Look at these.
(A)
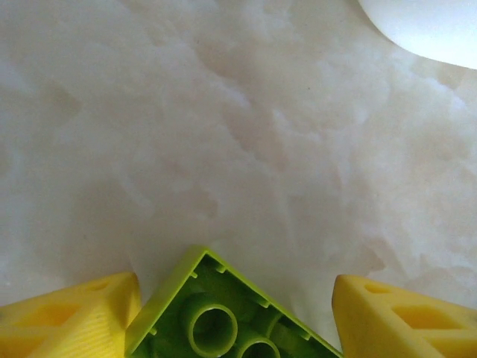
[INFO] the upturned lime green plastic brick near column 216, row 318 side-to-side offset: left: 0.006 m
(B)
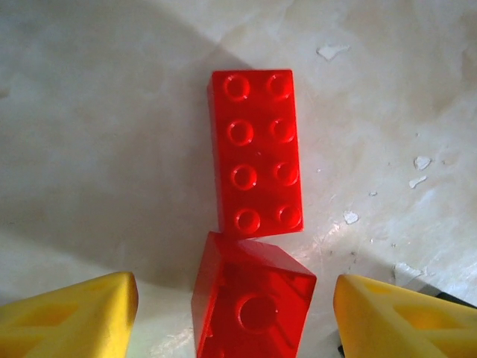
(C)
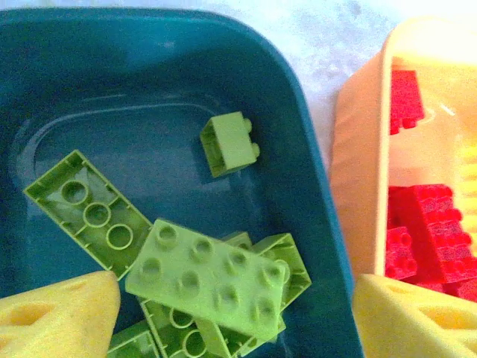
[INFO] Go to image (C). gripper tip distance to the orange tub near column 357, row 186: 0.116 m
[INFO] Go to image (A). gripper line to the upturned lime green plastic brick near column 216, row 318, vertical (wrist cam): down: 0.008 m
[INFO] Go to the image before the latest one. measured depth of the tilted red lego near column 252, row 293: 0.090 m
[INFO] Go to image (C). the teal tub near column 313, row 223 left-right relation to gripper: right
